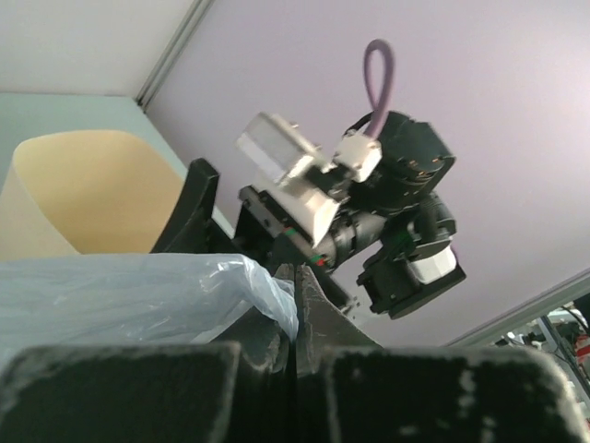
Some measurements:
| nearer the camera, pixel (x=589, y=135) or pixel (x=186, y=91) | pixel (x=589, y=135) |
| pixel (x=186, y=91)–pixel (x=549, y=249) distance | 37.6 inches |
| pixel (x=549, y=222) to pixel (x=589, y=135) dist | 7.1 inches |
